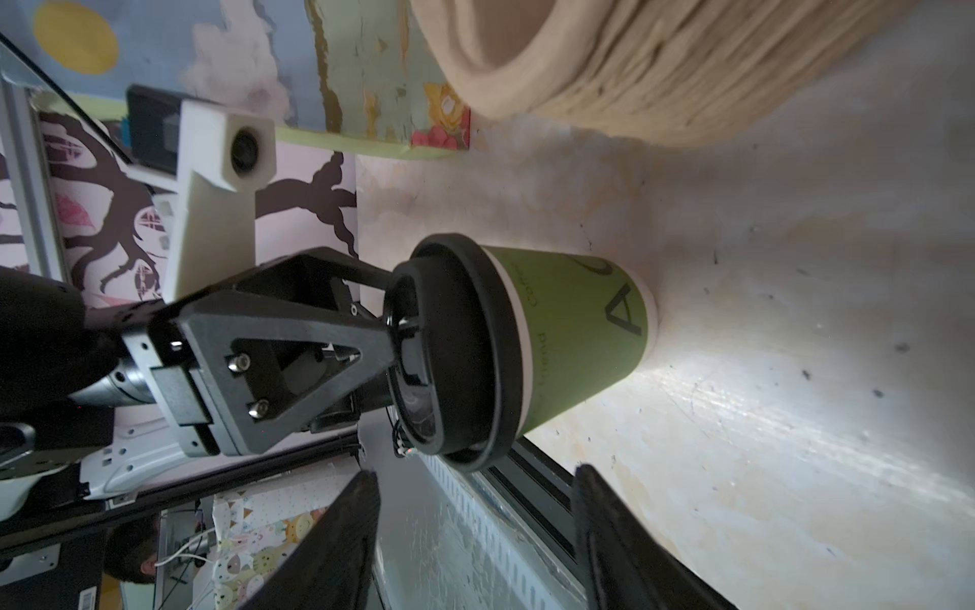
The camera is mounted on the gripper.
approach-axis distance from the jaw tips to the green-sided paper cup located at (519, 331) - 3.3 cm
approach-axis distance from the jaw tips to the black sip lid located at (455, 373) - 2.6 cm
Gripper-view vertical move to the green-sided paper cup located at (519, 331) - up
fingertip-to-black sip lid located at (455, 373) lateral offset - 0.5 cm to the left
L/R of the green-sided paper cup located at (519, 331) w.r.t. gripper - right
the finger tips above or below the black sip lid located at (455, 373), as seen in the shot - below
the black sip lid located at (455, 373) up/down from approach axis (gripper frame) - 1.5 cm up
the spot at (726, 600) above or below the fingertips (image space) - below
